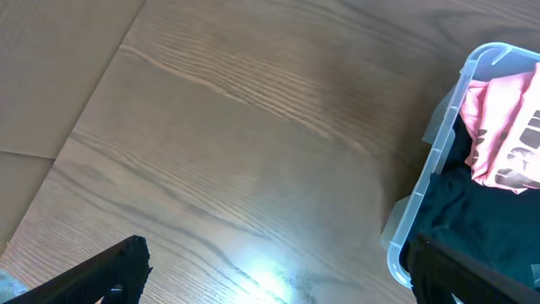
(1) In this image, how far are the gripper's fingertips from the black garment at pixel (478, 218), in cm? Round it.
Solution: Roughly 28 centimetres.
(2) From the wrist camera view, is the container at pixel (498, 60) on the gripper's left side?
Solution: No.
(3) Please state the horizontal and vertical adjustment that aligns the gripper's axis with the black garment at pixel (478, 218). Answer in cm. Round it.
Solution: Move the gripper 21 centimetres to the right and 11 centimetres down.
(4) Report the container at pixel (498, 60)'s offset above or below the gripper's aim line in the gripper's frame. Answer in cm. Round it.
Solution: The TCP, moving up or down in the end effector's frame to center on the container at pixel (498, 60), needs to go 3 centimetres up.
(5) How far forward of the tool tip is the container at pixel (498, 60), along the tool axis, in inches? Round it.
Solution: 10 inches more.
